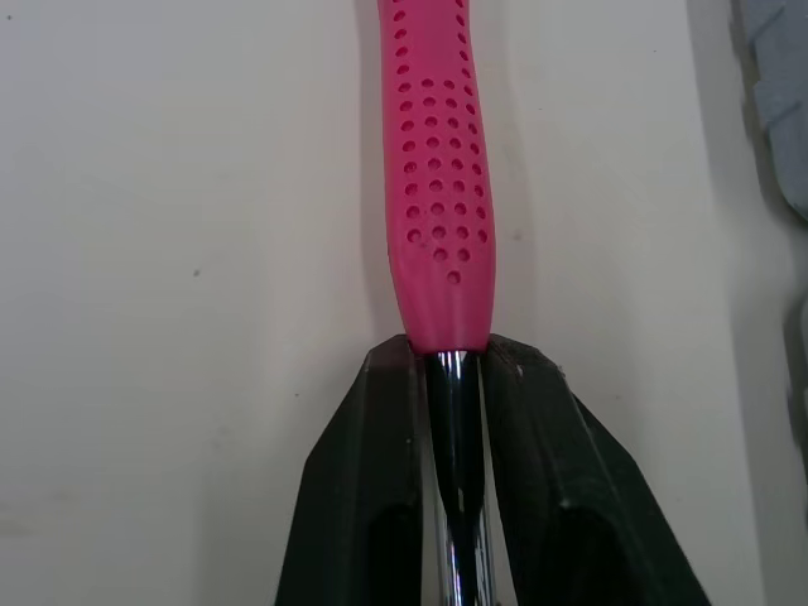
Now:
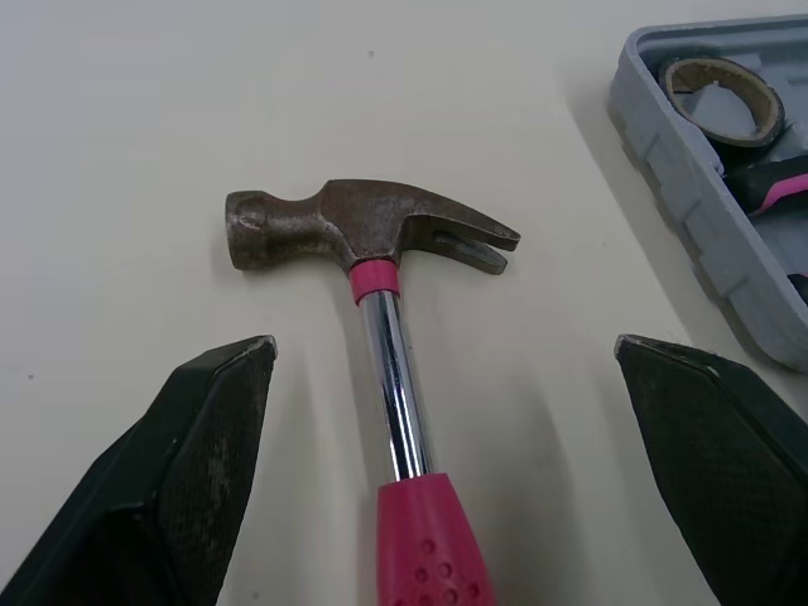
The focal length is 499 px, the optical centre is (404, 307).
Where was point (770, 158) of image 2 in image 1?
out of view
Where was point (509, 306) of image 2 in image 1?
[516, 89]
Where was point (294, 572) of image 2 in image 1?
[226, 272]
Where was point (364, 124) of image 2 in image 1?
out of view
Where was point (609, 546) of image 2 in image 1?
[540, 334]
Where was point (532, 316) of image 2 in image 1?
[537, 105]
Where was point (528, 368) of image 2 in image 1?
[516, 153]
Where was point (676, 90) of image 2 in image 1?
out of view
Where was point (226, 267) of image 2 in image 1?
out of view
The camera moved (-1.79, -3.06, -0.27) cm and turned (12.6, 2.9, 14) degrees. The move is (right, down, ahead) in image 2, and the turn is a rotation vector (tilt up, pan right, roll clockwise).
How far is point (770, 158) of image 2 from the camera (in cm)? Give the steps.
Same point in image 1: out of view, so can't triangulate
Depth by eye ≈ 15.1 cm
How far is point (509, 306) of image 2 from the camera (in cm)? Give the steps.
Same point in image 1: (516, 89)
Lens distortion: small
Corrected for the turn = (516, 89) rotated by (-12.6, -2.9, -14) degrees = (444, 195)
Parallax in y = 195 - 306 = -111 px
Pixels from centre = 195 - 307 = -112 px
Depth = (focal length * move down - pixels from centre * move ahead) / parallax = (499 * (-3.06) - (-112) * (-0.27)) / (-111) = (-1526.94 - 30.24) / (-111) = -1557.18 / (-111) = 14.0 cm
